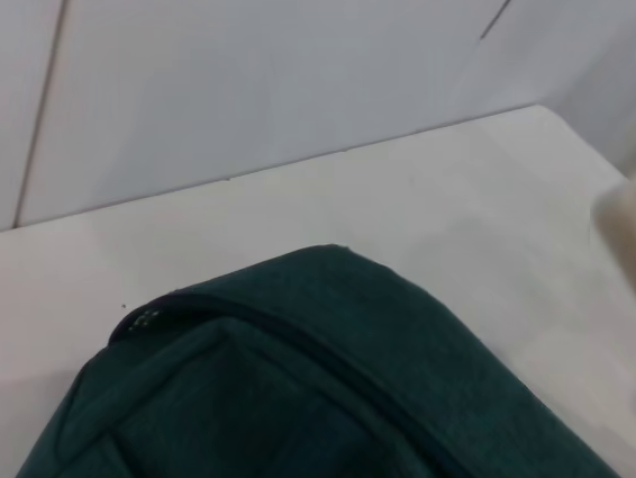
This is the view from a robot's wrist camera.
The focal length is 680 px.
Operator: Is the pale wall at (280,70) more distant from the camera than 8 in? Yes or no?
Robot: Yes
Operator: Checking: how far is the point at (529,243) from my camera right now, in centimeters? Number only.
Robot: 62.0
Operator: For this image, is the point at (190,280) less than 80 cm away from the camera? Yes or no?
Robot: Yes
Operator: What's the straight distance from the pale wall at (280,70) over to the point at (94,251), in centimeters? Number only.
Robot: 15.7
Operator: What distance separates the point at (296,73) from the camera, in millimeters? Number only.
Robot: 440
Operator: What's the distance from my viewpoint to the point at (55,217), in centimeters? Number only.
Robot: 39.7
